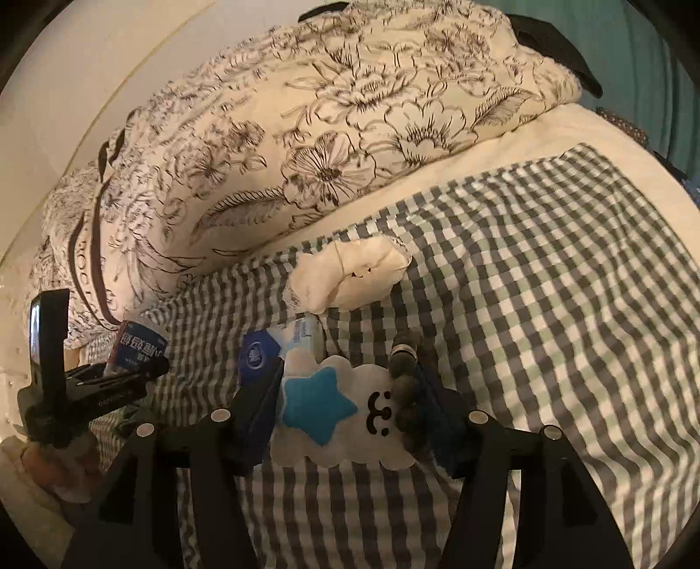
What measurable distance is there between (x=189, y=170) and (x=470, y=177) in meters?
0.335

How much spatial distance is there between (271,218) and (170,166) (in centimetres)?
18.5

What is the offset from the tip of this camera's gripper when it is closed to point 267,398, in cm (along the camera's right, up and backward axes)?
(-3.1, -0.1, 4.0)

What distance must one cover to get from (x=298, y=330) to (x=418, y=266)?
0.107 meters

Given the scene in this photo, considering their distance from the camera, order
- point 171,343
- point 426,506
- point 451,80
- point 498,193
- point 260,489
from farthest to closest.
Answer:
point 171,343 → point 451,80 → point 498,193 → point 260,489 → point 426,506

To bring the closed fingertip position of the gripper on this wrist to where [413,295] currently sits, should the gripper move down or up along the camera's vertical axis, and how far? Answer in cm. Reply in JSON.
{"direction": "up", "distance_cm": 3.6}

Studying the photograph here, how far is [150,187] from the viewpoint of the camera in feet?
0.965

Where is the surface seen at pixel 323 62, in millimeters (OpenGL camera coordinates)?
(-34, 302, -254)

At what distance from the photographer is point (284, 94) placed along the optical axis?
25.9cm

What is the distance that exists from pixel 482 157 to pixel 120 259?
1.765ft

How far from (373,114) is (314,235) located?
154 millimetres

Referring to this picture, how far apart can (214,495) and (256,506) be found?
16.7 centimetres

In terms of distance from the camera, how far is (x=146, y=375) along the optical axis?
190mm

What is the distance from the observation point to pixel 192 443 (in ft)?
0.198

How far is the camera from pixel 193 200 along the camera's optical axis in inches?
11.06

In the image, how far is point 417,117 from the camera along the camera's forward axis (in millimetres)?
244

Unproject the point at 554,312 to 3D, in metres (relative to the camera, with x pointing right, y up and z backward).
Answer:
(0.140, -0.012, -0.145)

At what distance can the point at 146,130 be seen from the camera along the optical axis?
1.300ft

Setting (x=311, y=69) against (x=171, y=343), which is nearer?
(x=311, y=69)

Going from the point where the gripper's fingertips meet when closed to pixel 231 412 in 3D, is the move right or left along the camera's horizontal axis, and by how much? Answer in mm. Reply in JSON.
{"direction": "left", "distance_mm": 40}

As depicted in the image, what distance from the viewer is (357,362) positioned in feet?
0.626

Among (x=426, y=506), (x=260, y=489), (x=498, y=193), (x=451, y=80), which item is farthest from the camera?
(x=451, y=80)

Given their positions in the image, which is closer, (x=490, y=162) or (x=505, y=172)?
(x=505, y=172)

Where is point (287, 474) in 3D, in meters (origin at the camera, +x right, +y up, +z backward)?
(-0.045, -0.132, -0.162)

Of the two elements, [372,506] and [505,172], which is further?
[505,172]

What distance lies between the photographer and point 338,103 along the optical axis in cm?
25.3

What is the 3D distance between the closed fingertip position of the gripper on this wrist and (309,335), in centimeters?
7.7
